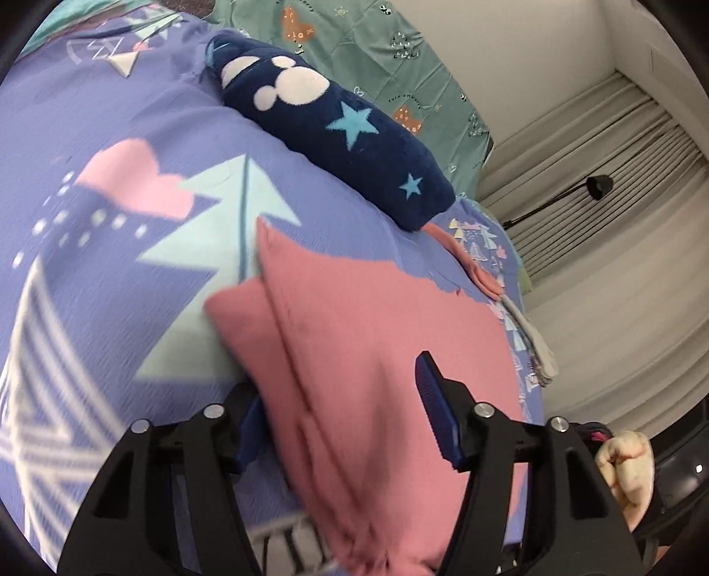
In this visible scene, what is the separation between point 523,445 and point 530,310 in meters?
1.390

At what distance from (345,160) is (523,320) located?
591 millimetres

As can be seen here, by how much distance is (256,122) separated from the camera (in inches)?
9.99

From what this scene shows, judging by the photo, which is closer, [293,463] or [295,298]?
[293,463]

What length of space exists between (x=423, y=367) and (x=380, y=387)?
0.115 ft

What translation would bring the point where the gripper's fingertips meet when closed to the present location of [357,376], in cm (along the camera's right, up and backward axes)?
(0.3, -0.8, 0.2)

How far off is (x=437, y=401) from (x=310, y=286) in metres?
0.086

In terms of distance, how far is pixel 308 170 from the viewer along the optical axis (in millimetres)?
239

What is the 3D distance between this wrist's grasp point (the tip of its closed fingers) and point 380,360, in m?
0.023

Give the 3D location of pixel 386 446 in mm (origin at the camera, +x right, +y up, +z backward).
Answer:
(17, -76, -115)

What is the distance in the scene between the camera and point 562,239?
43.52 inches

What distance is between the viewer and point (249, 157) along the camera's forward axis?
0.591 ft

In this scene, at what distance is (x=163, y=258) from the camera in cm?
10.0

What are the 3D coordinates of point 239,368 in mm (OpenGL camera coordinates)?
(-46, -33, -102)

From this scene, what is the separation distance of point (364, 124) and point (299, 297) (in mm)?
225

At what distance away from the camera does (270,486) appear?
0.081 meters

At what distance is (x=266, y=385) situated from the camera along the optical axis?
9.7cm

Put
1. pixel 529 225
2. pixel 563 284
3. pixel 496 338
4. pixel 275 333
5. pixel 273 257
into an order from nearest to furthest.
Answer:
1. pixel 275 333
2. pixel 273 257
3. pixel 496 338
4. pixel 563 284
5. pixel 529 225

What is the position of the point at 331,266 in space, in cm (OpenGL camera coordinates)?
(-1.3, 1.4, -16.8)

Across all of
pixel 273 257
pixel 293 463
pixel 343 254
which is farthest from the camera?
pixel 343 254

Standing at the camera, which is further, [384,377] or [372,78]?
[372,78]

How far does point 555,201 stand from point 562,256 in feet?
1.090

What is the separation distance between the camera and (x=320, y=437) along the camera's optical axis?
0.098m

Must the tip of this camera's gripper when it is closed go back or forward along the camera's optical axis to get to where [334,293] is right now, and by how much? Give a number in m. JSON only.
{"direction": "forward", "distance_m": 0.023}

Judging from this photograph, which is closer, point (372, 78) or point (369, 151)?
point (369, 151)

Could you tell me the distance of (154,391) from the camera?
0.073m

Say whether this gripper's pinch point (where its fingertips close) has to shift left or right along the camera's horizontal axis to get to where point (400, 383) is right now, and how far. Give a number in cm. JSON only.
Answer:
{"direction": "right", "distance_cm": 2.8}
